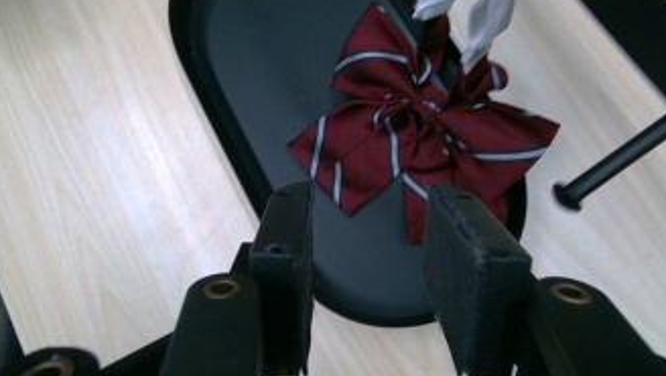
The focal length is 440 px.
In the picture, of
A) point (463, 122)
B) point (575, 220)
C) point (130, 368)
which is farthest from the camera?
point (575, 220)

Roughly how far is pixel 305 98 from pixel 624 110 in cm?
20.5

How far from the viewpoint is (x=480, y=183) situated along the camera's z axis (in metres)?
0.254

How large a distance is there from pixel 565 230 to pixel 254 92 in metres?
0.221

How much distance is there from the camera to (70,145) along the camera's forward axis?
0.316m

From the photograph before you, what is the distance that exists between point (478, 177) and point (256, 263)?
0.674 feet

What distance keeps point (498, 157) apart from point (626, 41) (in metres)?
0.127

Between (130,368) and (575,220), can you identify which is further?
(575,220)

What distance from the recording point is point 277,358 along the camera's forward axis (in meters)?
0.075

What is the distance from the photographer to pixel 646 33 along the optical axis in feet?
0.361

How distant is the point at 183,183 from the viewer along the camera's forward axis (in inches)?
11.94

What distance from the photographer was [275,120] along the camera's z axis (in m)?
0.300

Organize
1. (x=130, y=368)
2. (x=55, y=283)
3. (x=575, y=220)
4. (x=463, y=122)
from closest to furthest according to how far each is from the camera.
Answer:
(x=130, y=368) < (x=463, y=122) < (x=575, y=220) < (x=55, y=283)

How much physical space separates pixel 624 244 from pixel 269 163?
0.750 feet

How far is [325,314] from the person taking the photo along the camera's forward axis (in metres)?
0.282

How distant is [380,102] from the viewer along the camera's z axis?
0.885 ft

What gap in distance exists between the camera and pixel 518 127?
9.29 inches

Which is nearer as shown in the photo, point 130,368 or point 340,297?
point 130,368

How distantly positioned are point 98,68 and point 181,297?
7.10 inches

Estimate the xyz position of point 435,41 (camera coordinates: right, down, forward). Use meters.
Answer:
(0.062, -0.089, 0.268)

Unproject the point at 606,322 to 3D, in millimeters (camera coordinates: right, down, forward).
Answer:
(38, 18, 61)

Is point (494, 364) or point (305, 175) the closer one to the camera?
point (494, 364)

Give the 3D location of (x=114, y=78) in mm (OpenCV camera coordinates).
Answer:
(-161, -81, 320)
